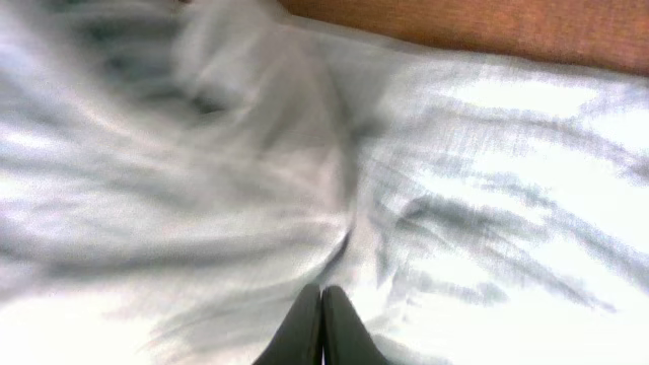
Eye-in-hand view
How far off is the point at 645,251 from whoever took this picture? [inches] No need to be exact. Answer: 4 inches
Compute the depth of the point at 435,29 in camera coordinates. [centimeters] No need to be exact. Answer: 11 centimeters
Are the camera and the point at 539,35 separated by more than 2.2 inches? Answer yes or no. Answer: yes
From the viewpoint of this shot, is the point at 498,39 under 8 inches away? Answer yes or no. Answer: yes
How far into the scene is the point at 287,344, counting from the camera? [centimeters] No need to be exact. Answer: 6 centimeters
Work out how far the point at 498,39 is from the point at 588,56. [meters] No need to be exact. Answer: 0.03 meters
